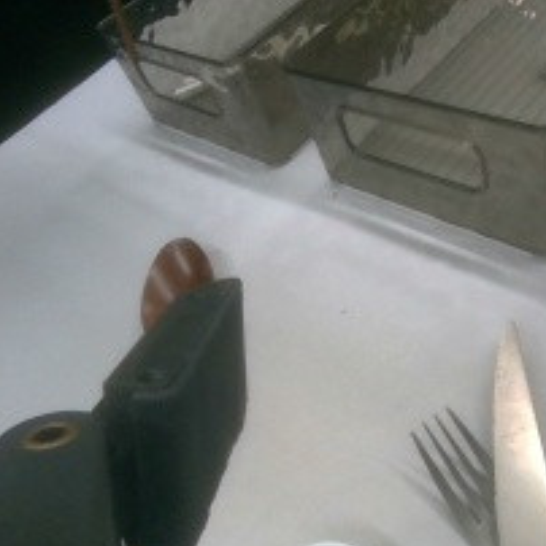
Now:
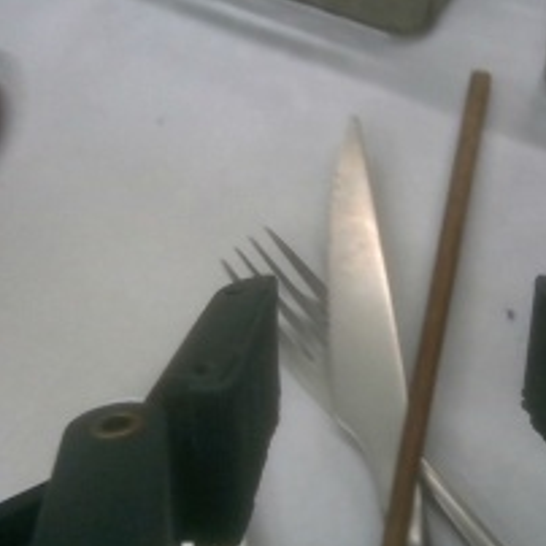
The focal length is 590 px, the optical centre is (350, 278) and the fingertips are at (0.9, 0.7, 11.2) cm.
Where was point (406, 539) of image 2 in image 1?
out of view
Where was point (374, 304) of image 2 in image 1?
[533, 477]
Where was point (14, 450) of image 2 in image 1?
out of view
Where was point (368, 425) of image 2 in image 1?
out of view
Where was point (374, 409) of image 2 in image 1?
out of view
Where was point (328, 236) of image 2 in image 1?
[491, 417]
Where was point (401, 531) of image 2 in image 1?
out of view
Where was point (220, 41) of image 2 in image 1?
[391, 252]
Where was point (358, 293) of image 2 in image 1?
[519, 467]
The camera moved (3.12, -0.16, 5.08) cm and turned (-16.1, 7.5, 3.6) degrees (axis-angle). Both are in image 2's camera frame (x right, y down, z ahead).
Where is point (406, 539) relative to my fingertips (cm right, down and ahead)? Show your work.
Same point in image 1: out of view, so can't triangulate
Depth ~ 14.9 cm
Right of the camera = (x - centre x) * depth / focal length = (406 - 350) * 14.9 / 590 = 1.4 cm
Down from the camera = (y - centre y) * depth / focal length = (539 - 278) * 14.9 / 590 = 6.6 cm
From the fingertips = (right, down, depth) - fingertips = (1.4, 6.6, 14.9) - (0.9, 0.7, 11.2) = (0.5, 5.9, 3.7) cm
Between the fingers? no
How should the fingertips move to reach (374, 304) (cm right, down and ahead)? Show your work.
Same point in image 1: (533, 477)
Lens distortion: small
With the camera's turn undone = (533, 477) rotated by (16.1, -7.5, -3.6) degrees = (450, 292)
Disparity in x = 450 - 374 = 76 px
Pixels from centre = 450 - 350 = 100 px
Depth = (focal length * move right - pixels from centre * move ahead) / disparity = (590 * 3.12 - 100 * 5.08) / 76 = (1840.8 - 508) / 76 = 1332.8 / 76 = 17.5 cm
Right of the camera = (x - centre x) * depth / focal length = (374 - 350) * 17.5 / 590 = 0.7 cm
Down from the camera = (y - centre y) * depth / focal length = (304 - 278) * 17.5 / 590 = 0.8 cm
From the fingertips = (right, down, depth) - fingertips = (0.7, 0.8, 17.5) - (0.9, 0.7, 11.2) = (-0.2, 0.1, 6.3) cm
Between the fingers? no
